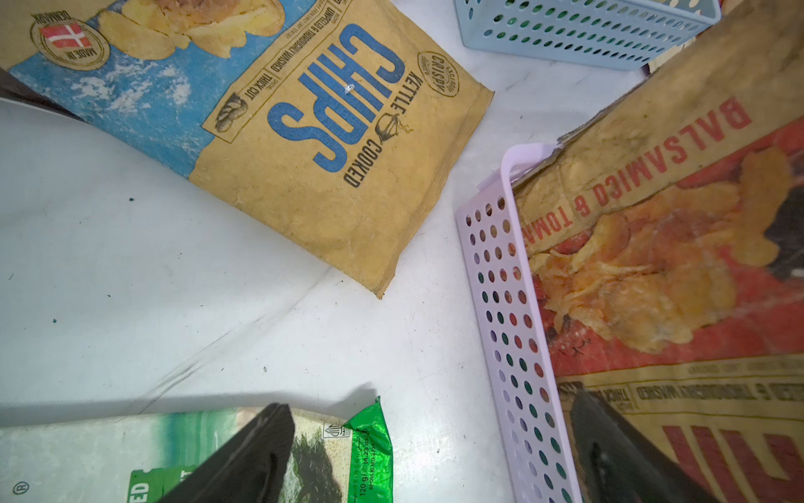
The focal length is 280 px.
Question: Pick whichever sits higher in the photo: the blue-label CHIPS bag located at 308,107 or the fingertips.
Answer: The blue-label CHIPS bag located at 308,107

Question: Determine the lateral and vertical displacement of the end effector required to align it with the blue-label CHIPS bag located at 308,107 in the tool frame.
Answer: Left by 7.3 cm and up by 8.4 cm

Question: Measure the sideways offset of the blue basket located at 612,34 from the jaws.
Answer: Right by 20.0 cm

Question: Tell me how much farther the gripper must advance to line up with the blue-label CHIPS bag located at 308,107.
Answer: 15.0 cm

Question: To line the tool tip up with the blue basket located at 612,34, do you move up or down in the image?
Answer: Up

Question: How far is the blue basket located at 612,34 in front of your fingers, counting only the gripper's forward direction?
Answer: 28.6 cm

